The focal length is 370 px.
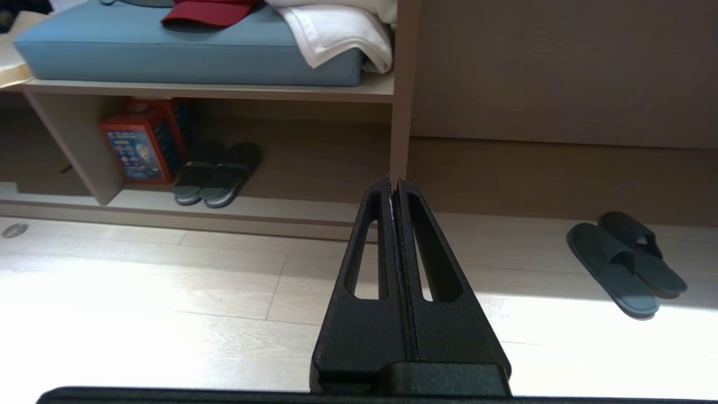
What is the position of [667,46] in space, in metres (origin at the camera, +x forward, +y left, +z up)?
(1.055, -0.891, 0.460)

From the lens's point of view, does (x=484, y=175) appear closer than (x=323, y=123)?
Yes

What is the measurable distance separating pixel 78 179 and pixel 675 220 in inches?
68.93

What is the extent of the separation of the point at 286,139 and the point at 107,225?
0.593 metres

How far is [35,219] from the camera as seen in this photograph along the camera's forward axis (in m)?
1.077

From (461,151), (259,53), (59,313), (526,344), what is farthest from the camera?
(461,151)

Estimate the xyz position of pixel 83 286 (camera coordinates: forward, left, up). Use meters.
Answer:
(0.898, 0.691, -0.205)

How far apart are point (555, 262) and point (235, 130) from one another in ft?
3.533

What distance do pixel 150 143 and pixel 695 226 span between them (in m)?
1.513

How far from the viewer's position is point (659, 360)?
0.740 m

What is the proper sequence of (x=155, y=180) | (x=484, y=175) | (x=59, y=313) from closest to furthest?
1. (x=59, y=313)
2. (x=155, y=180)
3. (x=484, y=175)

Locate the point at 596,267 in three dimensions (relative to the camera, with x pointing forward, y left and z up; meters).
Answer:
(0.888, -0.579, -0.156)

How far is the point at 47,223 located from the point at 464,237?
3.963 feet

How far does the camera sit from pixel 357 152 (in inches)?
45.83

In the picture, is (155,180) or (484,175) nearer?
(155,180)

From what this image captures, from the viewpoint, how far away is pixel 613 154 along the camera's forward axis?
4.088 feet

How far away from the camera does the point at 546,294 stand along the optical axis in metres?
0.858

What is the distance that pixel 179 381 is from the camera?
71.5cm

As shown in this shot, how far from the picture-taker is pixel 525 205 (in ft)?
3.533

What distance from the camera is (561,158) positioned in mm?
1232

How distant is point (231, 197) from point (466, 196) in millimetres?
686

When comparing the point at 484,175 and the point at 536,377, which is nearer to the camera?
the point at 536,377

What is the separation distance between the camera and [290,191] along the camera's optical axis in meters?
1.040
